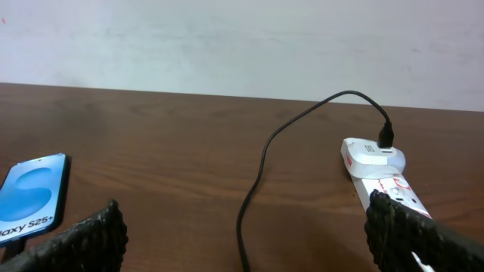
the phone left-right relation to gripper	left
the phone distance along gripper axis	19.4 cm
